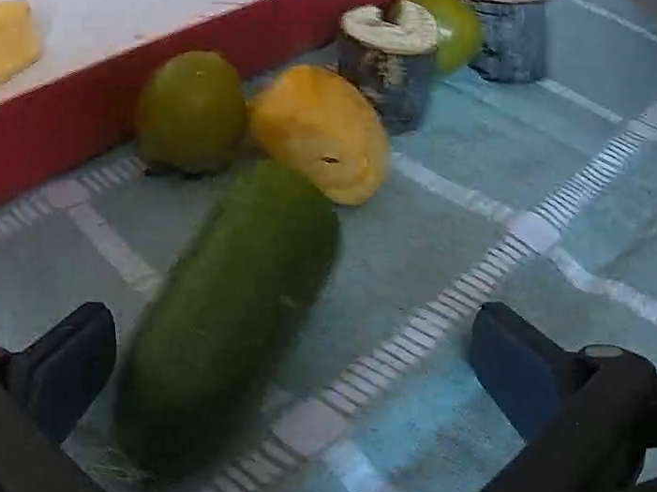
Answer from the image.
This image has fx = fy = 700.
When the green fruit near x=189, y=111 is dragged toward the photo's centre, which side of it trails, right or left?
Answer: left
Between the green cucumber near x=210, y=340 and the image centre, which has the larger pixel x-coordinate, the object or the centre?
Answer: the centre
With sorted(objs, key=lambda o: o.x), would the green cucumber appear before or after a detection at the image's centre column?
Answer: before
